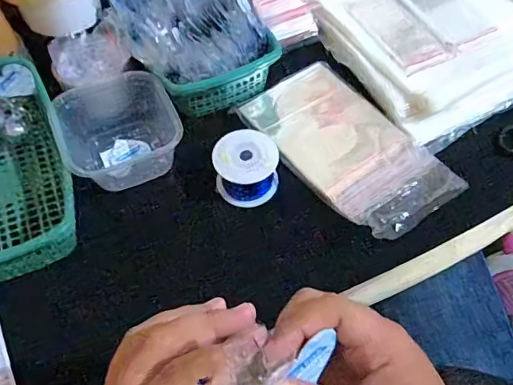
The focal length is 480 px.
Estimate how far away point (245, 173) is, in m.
0.489
